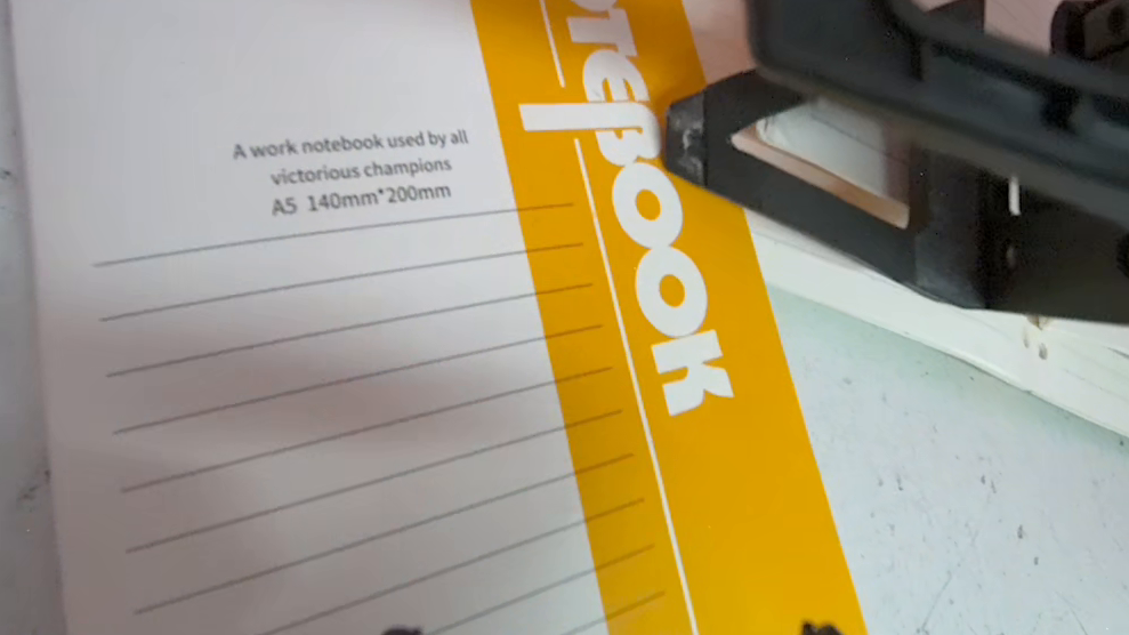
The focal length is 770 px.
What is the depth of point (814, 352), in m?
0.206
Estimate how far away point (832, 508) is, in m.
0.195
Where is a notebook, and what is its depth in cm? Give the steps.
Location: (421, 394)
Opposite edges: (41, 356), (765, 291)
Apparent size = sqrt((765 - 41)^2 + (356 - 291)^2) = 727 px
True size: about 15.3 cm
Depth = focal length * true size / apparent size = 770 * 15.3 / 727 = 16.2 cm
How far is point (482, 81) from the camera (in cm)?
17.4
